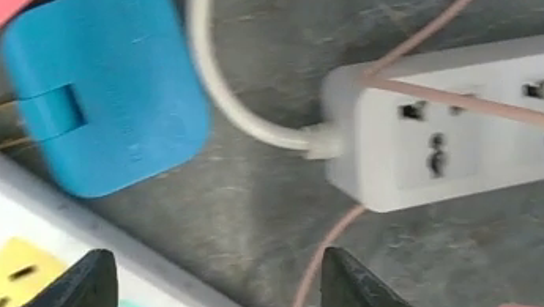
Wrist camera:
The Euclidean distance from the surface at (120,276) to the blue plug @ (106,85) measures 2.5 inches.
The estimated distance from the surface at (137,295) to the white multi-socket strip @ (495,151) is 5.5 inches.
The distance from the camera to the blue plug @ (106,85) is 8.6 inches.
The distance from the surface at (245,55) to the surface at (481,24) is 3.8 inches.
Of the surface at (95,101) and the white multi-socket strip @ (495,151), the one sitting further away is the white multi-socket strip @ (495,151).
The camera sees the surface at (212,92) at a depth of 9.2 inches.
